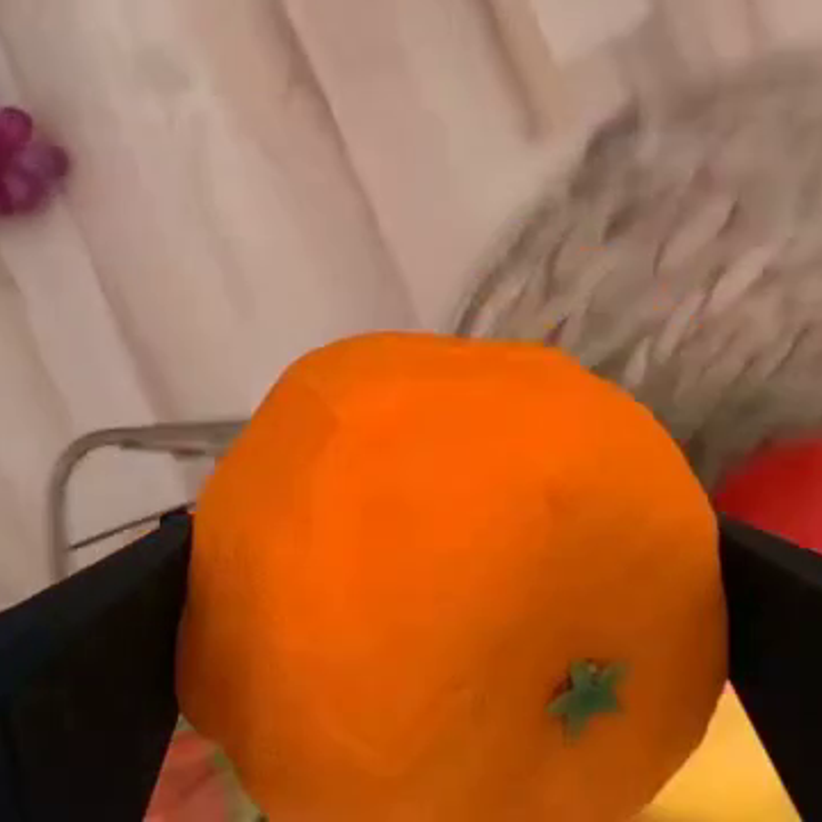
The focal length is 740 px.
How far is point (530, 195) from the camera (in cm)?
30.5
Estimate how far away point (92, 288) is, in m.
0.359
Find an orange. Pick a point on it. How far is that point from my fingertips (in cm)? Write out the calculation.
Where the fingertips would meet: pixel (466, 539), depth ≈ 10.9 cm
Orange: pixel (453, 581), depth ≈ 7.4 cm
Forward = object depth - fingertip depth = 7.4 - 10.9 = -3.5 cm
Right of the fingertips ≈ -0.5 cm
Down from the fingertips ≈ -0.2 cm
Distance = √(forward² + right² + down²) = √((-3.5)² + (-0.5)² + (-0.2)²) = 3.5 cm
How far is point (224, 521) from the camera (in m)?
0.087
